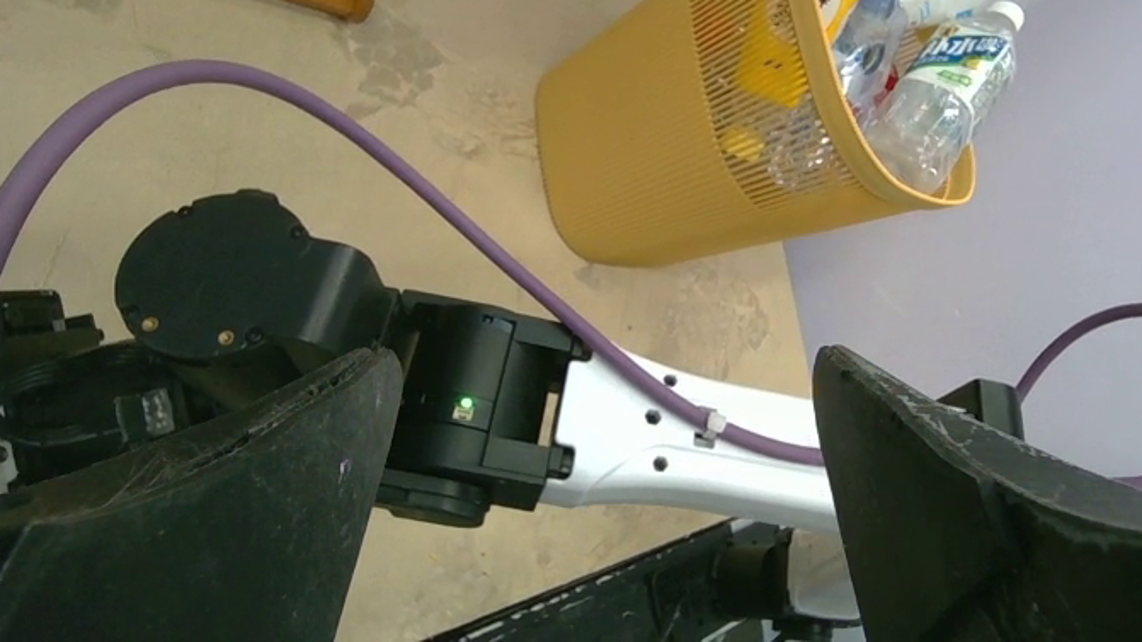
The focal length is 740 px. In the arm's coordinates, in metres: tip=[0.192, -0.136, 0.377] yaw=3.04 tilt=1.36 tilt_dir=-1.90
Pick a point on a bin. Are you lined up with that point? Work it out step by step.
Bin: pixel (668, 194)
Spot straight below the gripper: (120, 486)
Offset right in the image ≈ 0.281 m
Offset up in the image ≈ 0.228 m
Image right, in the arm's axes = (cos(yaw), sin(yaw)) = (cos(3.04), sin(3.04)) = (-0.995, 0.101)
Image up, in the arm's axes = (-sin(yaw), cos(yaw)) = (-0.101, -0.995)
Move = offset right * image right + offset up * image up = 0.281 * (-0.995, 0.101) + 0.228 * (-0.101, -0.995) = (-0.303, -0.198) m
New position = tip + move = (0.192, -0.136) + (-0.303, -0.198) = (-0.111, -0.334) m
Length of the move = sqrt((-0.303)^2 + (-0.198)^2) = 0.362 m
Lined up (within 0.02 m)? 0.362 >= 0.02, so no
